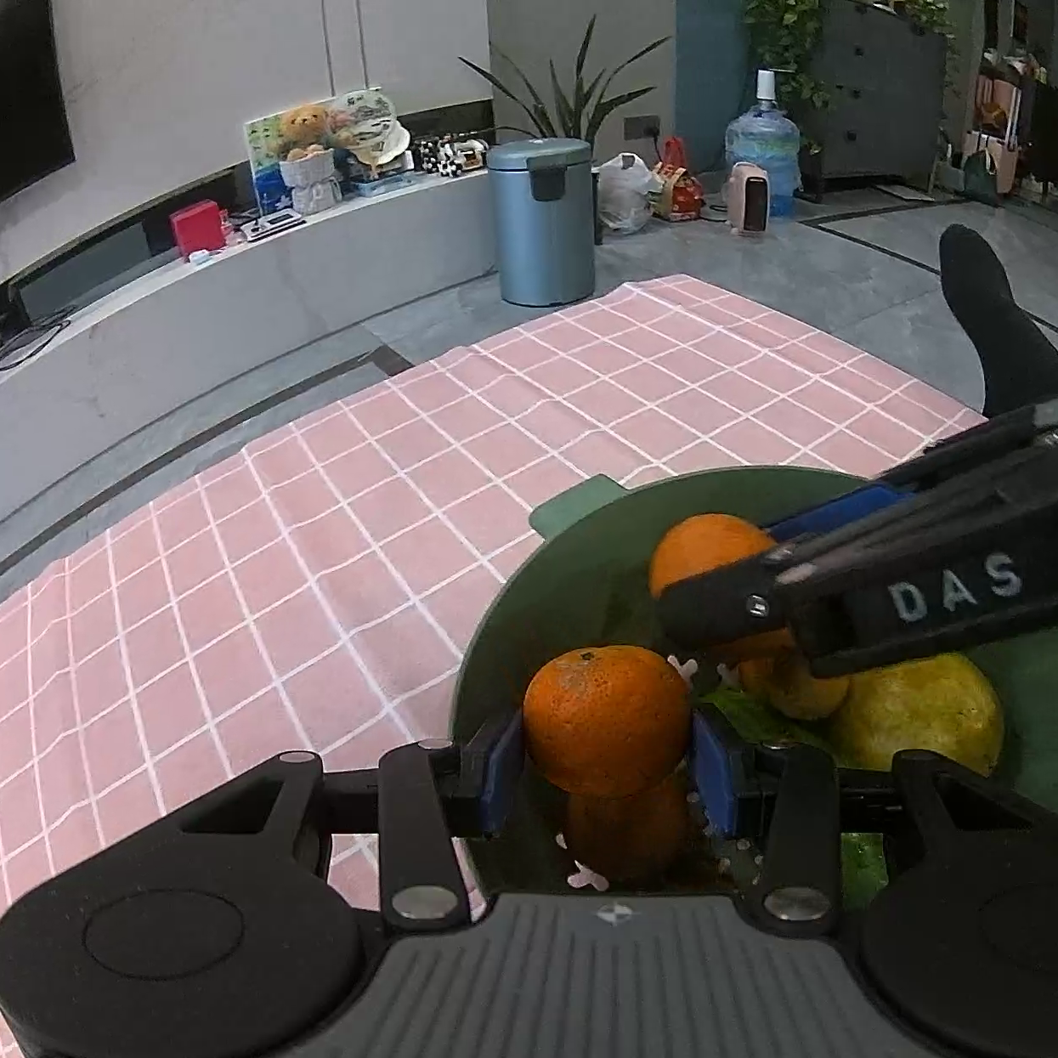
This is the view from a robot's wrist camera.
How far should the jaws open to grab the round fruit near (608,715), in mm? 37 mm.
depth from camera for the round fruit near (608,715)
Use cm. 13.1 cm.
